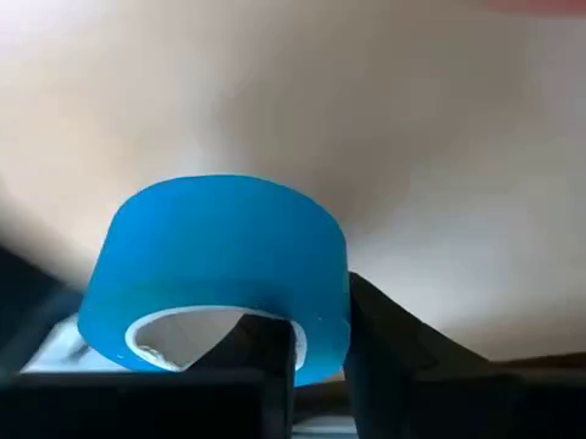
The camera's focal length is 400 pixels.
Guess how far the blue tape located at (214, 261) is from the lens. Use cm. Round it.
7
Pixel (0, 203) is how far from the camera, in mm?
187
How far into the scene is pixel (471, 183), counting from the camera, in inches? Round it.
4
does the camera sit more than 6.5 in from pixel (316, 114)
No.
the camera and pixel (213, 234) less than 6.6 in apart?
Yes.
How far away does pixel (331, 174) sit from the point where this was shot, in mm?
102
